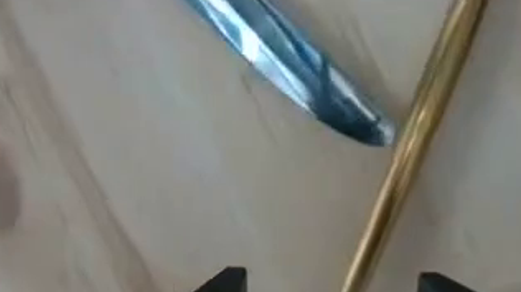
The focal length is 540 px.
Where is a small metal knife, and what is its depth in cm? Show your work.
Position in the image: (266, 38)
Endpoints: (229, 43), (267, 2)
Span in pixels = sqrt((267 - 229)^2 + (43 - 2)^2) = 56 px
Actual span: about 1.5 cm
Depth = focal length * actual span / span in pixels = 540 * 1.5 / 56 = 14.5 cm
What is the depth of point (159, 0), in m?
0.15
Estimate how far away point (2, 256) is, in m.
0.16
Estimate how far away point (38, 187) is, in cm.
15.7
